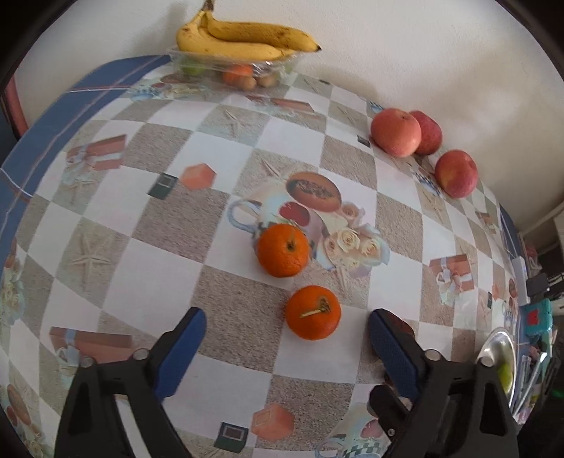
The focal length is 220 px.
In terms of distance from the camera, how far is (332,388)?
0.13m

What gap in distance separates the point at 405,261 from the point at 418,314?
0.181 feet

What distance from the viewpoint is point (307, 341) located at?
14.4 centimetres

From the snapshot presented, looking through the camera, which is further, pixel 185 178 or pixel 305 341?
pixel 185 178

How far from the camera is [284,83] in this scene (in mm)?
276

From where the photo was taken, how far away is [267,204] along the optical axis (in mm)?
176

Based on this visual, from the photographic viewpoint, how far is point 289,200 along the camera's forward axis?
183mm

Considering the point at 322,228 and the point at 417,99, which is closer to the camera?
the point at 322,228

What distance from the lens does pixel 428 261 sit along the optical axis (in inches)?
7.86

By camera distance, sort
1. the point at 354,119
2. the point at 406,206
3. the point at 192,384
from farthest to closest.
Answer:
the point at 354,119 → the point at 406,206 → the point at 192,384

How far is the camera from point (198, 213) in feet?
0.52

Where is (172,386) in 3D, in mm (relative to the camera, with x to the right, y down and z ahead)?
(-44, 55, 64)

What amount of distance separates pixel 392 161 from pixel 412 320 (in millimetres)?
203

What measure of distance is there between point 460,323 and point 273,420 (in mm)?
234

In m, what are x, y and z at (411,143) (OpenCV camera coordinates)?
(0.164, -0.136, 0.224)

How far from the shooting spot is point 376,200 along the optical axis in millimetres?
207

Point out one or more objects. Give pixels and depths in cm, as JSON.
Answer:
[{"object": "tablecloth", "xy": [225, 356], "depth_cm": 12.7}]

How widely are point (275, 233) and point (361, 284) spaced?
0.09 m
